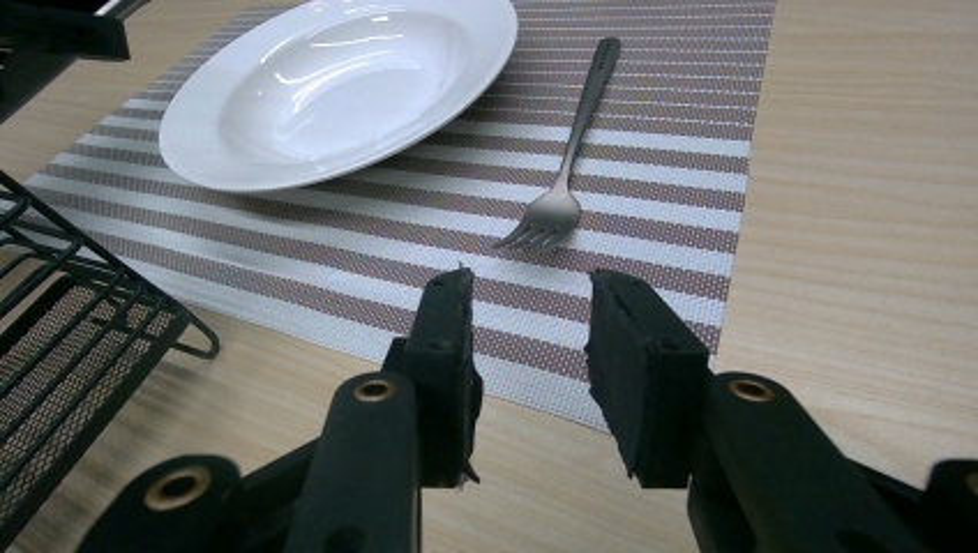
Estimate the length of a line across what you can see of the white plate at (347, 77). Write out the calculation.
True size ≈ 20.1 cm
Edge pixels: (160, 143), (515, 25)
Size in pixels = √((515 − 160)² + (143 − 25)²) = 374 px
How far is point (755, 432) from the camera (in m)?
0.061
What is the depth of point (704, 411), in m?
0.071
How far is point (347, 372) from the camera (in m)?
0.196
